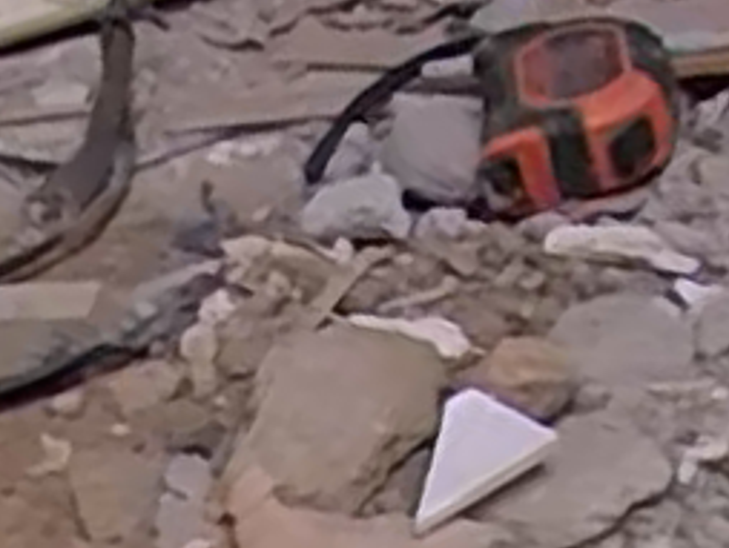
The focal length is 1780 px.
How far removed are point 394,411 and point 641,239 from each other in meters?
0.150

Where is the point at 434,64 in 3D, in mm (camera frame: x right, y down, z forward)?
(32, -95, 807)

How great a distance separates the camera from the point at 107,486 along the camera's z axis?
0.608 metres

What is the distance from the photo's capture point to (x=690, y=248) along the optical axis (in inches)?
27.77

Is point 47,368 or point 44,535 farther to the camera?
point 47,368

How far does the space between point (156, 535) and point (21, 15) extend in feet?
1.452

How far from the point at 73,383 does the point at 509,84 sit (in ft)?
0.741

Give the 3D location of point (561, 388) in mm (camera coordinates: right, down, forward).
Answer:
(67, 39, 598)

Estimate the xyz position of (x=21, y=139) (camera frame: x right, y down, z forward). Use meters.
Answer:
(-0.160, -0.063, 0.846)

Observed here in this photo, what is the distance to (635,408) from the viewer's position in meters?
0.593

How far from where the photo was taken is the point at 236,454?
0.584 m

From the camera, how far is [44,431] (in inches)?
25.60

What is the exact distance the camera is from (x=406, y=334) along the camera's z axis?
2.134 ft

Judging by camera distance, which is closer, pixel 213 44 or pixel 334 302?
pixel 334 302

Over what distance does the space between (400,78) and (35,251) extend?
18.7 cm

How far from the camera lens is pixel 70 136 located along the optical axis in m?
0.828

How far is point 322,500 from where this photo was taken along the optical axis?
56.1 cm

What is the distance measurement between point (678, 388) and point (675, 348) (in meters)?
0.027

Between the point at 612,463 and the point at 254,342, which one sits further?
the point at 254,342

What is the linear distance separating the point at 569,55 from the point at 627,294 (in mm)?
120

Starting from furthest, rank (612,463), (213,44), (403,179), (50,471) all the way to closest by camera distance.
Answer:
(213,44) → (403,179) → (50,471) → (612,463)

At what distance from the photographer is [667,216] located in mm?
720

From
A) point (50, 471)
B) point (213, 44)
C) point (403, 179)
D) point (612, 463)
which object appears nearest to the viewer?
point (612, 463)
